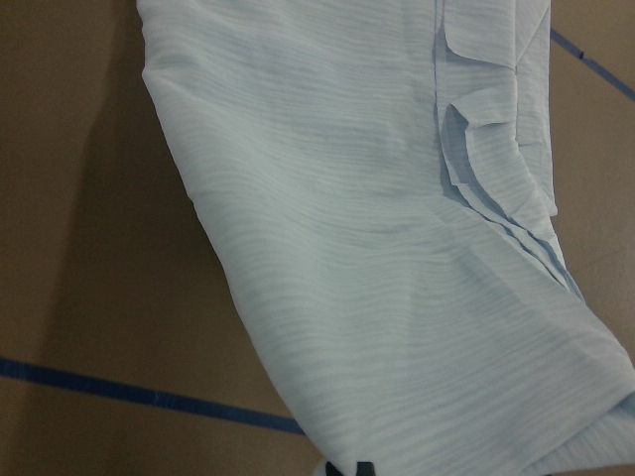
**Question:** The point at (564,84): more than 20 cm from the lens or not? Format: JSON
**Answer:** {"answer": true}

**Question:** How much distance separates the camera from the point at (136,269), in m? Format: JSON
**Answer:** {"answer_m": 0.275}

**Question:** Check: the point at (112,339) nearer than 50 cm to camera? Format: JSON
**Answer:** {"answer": true}

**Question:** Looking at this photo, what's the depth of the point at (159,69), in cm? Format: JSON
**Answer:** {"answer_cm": 25.0}

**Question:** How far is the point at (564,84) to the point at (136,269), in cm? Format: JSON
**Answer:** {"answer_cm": 40.7}

